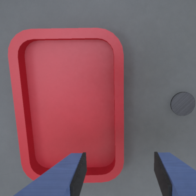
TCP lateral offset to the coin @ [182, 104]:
Right 2.1 inches.
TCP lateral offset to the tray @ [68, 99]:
Left 1.6 inches.
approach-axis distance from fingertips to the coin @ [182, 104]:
2.0 inches.
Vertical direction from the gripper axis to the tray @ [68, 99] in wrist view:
Up.
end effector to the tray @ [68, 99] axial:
1.8 inches.
